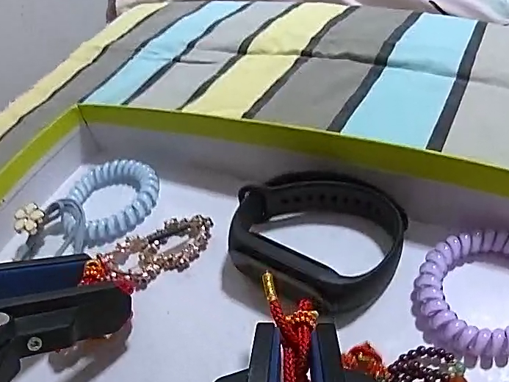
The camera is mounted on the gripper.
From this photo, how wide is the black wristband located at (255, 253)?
~6.4 centimetres
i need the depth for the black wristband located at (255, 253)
~15.5 centimetres
